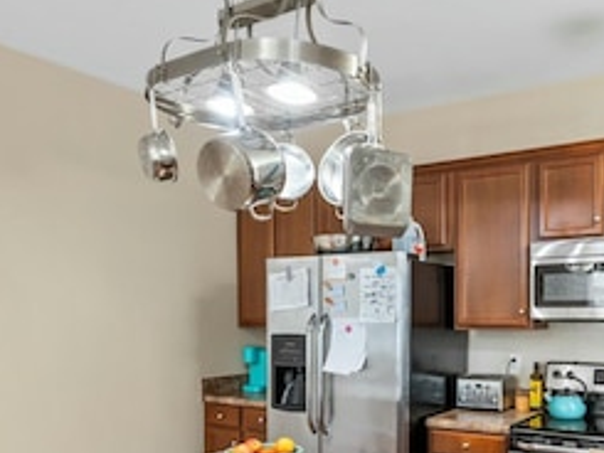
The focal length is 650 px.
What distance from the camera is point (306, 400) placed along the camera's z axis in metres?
3.40

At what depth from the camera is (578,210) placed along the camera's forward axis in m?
3.09

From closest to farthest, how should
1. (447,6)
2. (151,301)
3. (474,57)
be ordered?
1. (447,6)
2. (474,57)
3. (151,301)

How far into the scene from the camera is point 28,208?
347 cm

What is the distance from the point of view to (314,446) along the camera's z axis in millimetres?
3358

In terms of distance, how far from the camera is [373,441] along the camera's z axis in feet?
10.2

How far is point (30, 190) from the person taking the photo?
3497mm

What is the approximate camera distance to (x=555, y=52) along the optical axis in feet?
10.5

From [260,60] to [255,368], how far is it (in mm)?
2889

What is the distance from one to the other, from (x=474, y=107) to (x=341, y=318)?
5.20 feet

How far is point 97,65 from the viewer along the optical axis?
369 cm

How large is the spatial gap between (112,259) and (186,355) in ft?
2.47

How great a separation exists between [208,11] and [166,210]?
1425 mm

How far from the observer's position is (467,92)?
384 cm

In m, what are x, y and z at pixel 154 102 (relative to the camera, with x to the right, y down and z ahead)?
(-0.41, -0.35, 2.05)

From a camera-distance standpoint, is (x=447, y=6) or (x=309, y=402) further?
(x=309, y=402)

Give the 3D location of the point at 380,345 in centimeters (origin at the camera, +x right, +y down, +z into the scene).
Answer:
(41, 61, 318)

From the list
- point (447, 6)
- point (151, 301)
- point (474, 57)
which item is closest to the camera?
point (447, 6)

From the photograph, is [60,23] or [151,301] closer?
[60,23]

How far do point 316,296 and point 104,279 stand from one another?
1.19 m

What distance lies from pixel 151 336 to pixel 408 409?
165 centimetres

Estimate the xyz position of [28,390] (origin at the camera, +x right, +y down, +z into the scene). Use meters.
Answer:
(-1.33, 0.84, 3.35)
